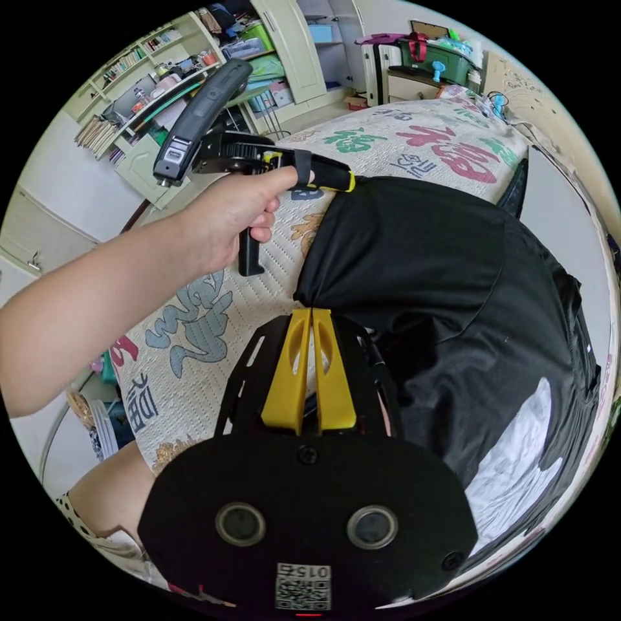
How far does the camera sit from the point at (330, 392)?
6.8 cm

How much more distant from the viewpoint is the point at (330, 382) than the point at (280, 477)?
3.3 cm

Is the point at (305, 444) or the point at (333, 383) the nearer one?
The point at (305, 444)

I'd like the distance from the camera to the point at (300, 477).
3.9 cm

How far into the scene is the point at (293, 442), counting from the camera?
4.8 cm

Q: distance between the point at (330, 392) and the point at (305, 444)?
2.5 cm

